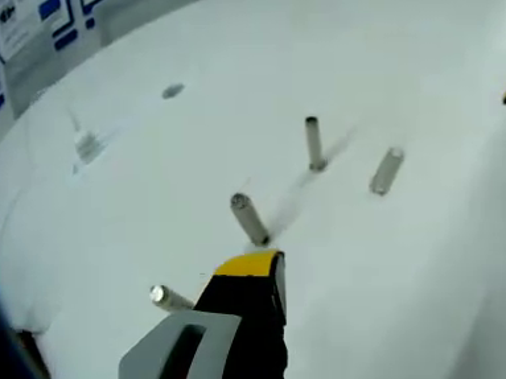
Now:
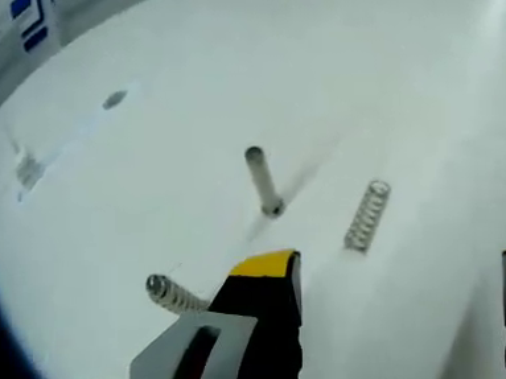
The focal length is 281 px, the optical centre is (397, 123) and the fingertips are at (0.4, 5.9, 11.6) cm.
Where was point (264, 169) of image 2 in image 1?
[317, 134]
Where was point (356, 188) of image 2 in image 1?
[379, 152]
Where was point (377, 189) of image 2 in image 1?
[394, 153]
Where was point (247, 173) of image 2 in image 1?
[303, 137]
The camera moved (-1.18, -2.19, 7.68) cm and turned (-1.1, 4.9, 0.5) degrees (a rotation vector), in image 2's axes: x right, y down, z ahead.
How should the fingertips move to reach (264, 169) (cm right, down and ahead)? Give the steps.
In image 1: (317, 134)
Lens distortion: too large to triangulate
Depth ≈ 14.5 cm
Right of the camera ≈ -7.5 cm
Down from the camera ≈ 2.6 cm
Offset = (right, down, depth) − fingertips = (-7.5, 2.6, 14.5) − (0.4, 5.9, 11.6) = (-7.9, -3.3, 2.9) cm
Between the fingers? no
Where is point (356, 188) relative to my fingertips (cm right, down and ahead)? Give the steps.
In image 1: (379, 152)
Lens distortion: small
With the camera's turn undone = (379, 152) rotated by (1.1, -4.9, -0.5) degrees = (355, 147)
Disparity in y = 147 − 188 = -41 px
Pixels from centre = 147 − 123 = 24 px
Depth = (focal length × move down − pixels from centre × move ahead) ÷ disparity = (281 × (-2.19) − 24 × 7.68) ÷ (-41) = (-615.39 − 184.32) ÷ (-41) = -799.71 ÷ (-41) = 19.5 cm
Right of the camera = (x − centre x) × depth ÷ focal length = (356 − 397) × 19.5 ÷ 281 = -2.8 cm
Down from the camera = (y − centre y) × depth ÷ focal length = (188 − 123) × 19.5 ÷ 281 = 4.5 cm
Offset = (right, down, depth) − fingertips = (-2.8, 4.5, 19.5) − (0.4, 5.9, 11.6) = (-3.2, -1.4, 7.9) cm
Between the fingers? no
